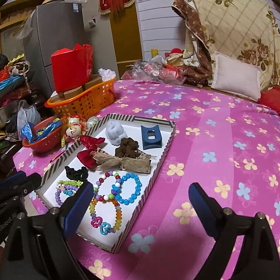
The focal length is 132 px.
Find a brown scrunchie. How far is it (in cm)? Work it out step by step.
Position in the image: (127, 148)
Opposite edges: (118, 147), (138, 148)
Apparent size = sqrt((138 - 118)**2 + (148 - 147)**2) = 20 px
Real size ~ 4.8 cm
Depth = focal length * real size / apparent size = 132 * 4.8 / 20 = 31.7 cm
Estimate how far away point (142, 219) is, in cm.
19.7
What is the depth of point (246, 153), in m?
0.269
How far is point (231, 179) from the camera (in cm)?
22.4
